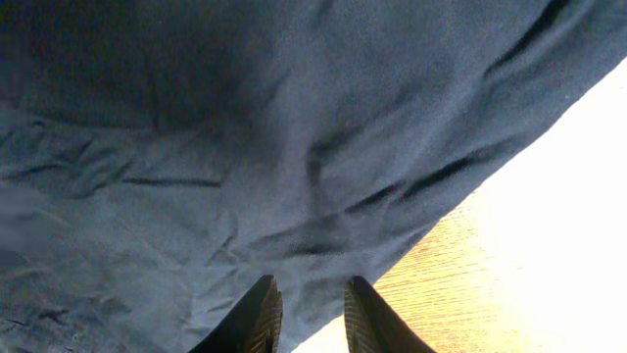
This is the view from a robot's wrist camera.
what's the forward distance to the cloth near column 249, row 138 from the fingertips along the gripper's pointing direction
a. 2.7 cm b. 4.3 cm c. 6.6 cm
c
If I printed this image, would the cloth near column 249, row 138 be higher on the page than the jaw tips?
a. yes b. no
a
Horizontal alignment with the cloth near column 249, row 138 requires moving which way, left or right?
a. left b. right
a
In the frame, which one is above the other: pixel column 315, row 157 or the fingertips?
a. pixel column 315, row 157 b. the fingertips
a
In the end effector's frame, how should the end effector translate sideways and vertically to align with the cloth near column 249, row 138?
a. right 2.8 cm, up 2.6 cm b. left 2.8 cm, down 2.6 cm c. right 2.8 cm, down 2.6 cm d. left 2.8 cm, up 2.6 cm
d
